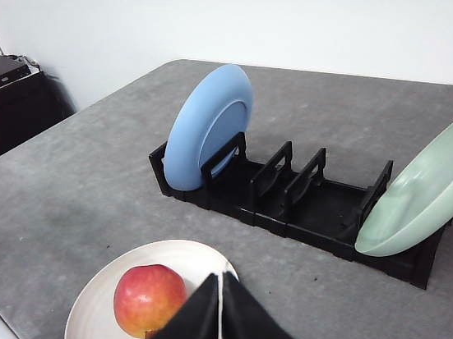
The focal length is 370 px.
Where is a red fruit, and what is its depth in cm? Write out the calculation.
Pixel: (150, 291)
Edge pixels: (121, 328), (169, 269)
Size in the image = sqrt((169 - 121)^2 + (328 - 269)^2) = 76 px
True size ≈ 7.7 cm
Depth = focal length * true size / size in the image = 370 * 7.7 / 76 = 37.5 cm
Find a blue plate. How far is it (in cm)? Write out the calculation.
Pixel: (214, 112)
Edge pixels: (165, 178), (246, 76)
Size in the image = sqrt((246 - 165)^2 + (178 - 76)^2) = 130 px
True size ≈ 18.1 cm
Depth = focal length * true size / size in the image = 370 * 18.1 / 130 = 51.5 cm
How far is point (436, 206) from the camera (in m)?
0.30
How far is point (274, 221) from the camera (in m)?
0.49
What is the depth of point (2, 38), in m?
1.80
